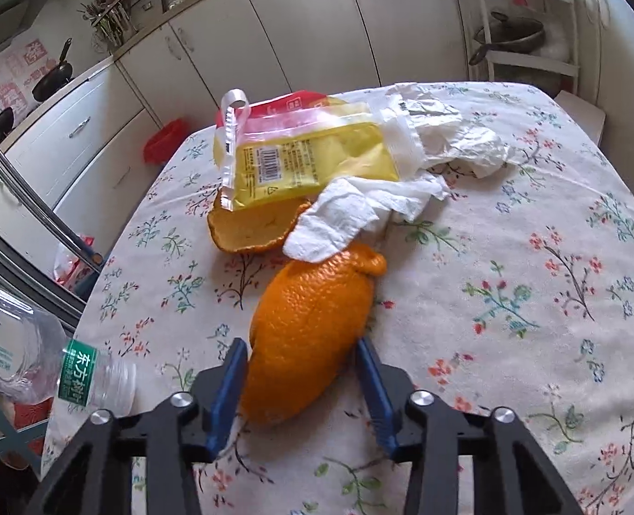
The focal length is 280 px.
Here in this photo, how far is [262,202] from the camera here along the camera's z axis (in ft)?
0.579

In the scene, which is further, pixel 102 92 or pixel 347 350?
pixel 102 92

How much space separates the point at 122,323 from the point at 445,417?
0.229 m

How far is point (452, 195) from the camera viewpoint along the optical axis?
0.166 m

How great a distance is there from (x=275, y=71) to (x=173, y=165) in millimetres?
945

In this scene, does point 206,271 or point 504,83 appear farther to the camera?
point 504,83

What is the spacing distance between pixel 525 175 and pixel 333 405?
0.194 meters

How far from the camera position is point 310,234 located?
13.7cm

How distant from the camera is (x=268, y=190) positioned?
17.8cm

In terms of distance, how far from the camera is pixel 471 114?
0.213 meters

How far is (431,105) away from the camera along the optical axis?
0.230 m

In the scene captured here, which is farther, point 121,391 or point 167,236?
point 167,236

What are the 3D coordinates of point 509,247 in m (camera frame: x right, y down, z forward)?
(0.107, -0.008, 0.132)

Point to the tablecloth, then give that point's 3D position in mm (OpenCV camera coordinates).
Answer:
(510, 336), at (90, 35, 106)

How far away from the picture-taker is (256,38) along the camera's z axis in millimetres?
866

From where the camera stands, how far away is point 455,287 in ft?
0.428

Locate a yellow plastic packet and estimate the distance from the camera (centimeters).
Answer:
(302,160), 18.4 centimeters

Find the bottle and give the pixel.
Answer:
[25,336]

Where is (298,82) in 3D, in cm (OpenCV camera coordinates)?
(-6.9, -73.8, 103.3)

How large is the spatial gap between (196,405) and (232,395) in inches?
0.71
